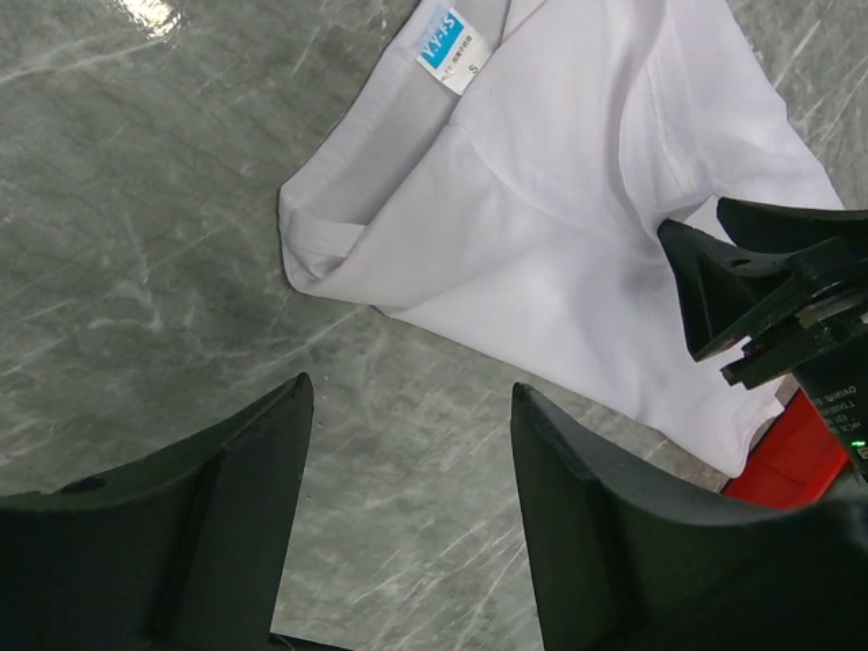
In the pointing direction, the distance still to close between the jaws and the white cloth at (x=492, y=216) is 5.0 inches.
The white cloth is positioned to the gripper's right.
